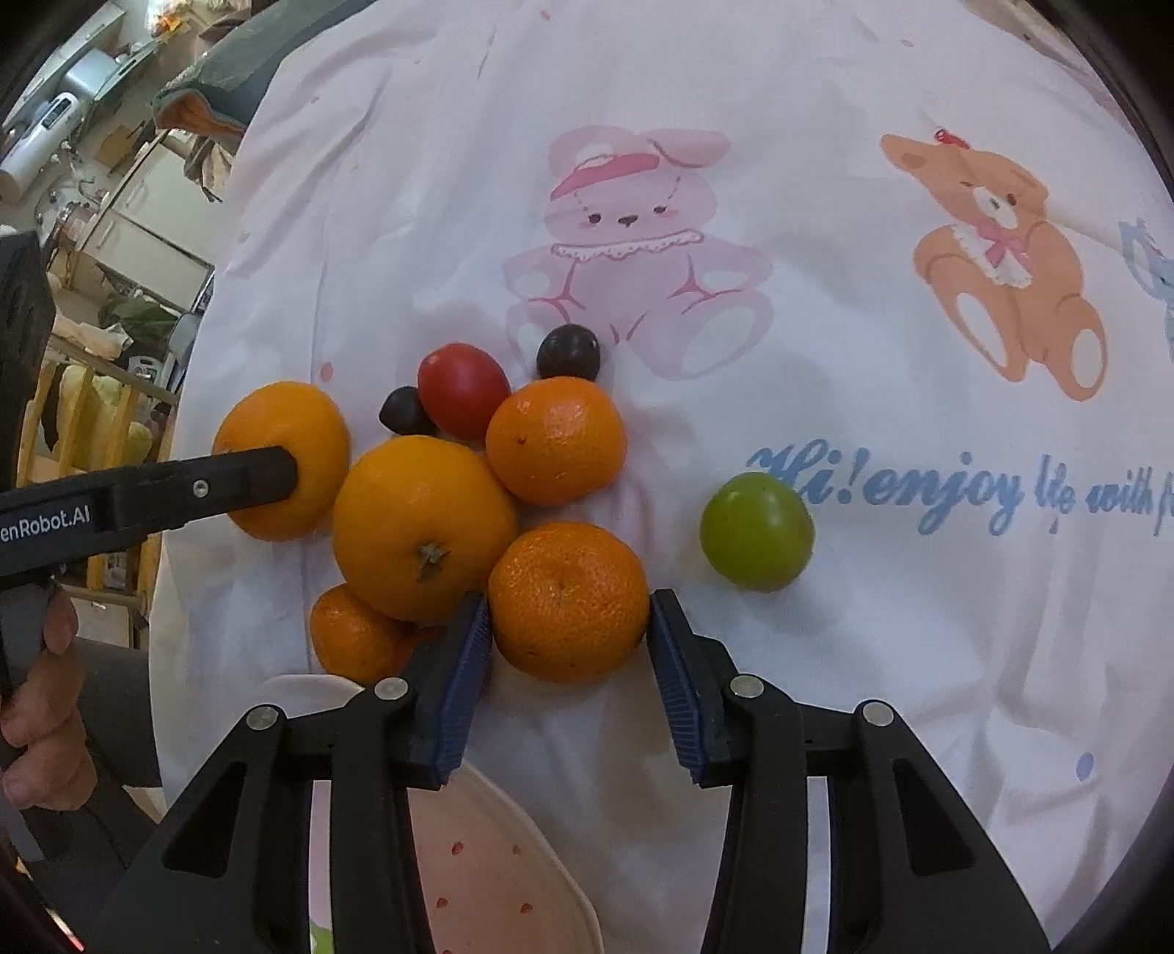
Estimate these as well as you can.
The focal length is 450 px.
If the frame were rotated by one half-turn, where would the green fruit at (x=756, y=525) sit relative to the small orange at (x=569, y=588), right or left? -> left
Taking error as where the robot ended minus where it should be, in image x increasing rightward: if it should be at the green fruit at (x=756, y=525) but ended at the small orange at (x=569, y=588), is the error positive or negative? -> negative
